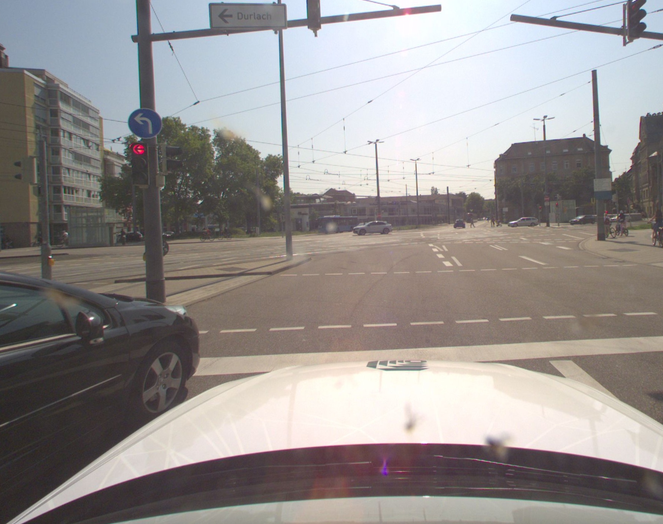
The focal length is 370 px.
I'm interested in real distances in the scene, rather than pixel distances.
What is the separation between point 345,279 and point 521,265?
20.3 ft

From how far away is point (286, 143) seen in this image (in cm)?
1479

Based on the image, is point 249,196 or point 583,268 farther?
point 249,196

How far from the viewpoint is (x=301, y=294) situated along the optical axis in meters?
8.28

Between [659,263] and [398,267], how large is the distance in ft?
28.2

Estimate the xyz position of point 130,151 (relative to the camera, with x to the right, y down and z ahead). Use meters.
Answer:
(-32.03, -17.97, 64.39)

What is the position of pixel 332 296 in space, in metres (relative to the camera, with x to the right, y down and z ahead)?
(0.08, 0.69, 7.88)

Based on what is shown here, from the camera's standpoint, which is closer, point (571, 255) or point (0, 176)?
point (571, 255)

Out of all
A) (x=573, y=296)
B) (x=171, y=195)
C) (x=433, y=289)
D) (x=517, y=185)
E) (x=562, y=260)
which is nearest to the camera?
(x=573, y=296)

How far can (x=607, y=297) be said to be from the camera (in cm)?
644

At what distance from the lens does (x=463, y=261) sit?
1349 centimetres

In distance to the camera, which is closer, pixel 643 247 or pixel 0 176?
pixel 643 247

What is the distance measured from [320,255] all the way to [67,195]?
57.5m

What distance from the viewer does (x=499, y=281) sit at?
8.79 m

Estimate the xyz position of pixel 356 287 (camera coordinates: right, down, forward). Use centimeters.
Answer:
(65, 59, 889)

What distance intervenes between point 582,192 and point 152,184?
79.8 metres

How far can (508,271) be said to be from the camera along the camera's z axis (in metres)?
10.4

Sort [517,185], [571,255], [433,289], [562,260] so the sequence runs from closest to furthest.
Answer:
[433,289] < [562,260] < [571,255] < [517,185]

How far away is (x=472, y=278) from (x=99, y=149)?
263 ft

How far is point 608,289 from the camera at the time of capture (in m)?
7.16

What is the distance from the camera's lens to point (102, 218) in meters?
44.7

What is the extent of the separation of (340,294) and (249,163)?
69.2 m

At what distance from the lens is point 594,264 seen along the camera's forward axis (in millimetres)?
11167
